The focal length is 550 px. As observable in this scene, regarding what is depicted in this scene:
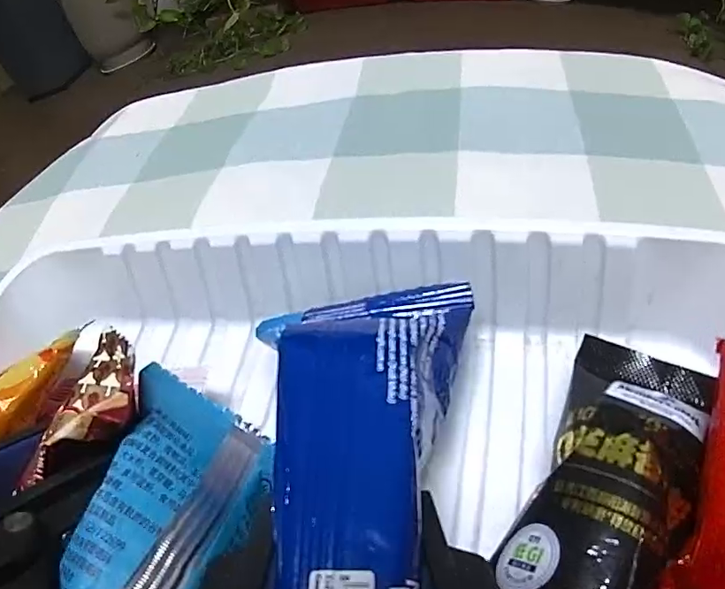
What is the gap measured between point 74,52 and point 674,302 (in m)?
2.31

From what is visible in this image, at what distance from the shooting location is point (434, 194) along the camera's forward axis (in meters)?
0.19

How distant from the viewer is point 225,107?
281mm

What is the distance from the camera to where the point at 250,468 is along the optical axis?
10.7 centimetres

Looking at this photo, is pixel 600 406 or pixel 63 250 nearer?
pixel 600 406

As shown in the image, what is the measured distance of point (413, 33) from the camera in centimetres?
142.0

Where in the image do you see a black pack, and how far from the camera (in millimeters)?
[609, 485], 91 millimeters

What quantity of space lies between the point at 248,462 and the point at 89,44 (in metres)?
2.15

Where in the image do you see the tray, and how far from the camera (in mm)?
(521,238), 138 mm

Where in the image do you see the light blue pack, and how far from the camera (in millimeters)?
[159, 513], 93 millimeters

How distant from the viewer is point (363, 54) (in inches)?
54.33

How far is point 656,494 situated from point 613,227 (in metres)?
0.07

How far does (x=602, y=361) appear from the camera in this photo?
0.388ft

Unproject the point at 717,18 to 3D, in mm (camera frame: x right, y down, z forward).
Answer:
(1031, -856, 1183)

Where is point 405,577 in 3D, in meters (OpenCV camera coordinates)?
(0.007, 0.045, 0.078)

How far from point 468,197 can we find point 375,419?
11.6 centimetres

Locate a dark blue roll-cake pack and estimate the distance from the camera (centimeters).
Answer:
[353,451], 9.0 centimeters

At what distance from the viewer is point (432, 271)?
5.84 inches

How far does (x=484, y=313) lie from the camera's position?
15.1 cm

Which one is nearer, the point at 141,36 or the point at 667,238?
the point at 667,238

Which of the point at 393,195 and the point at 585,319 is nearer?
the point at 585,319
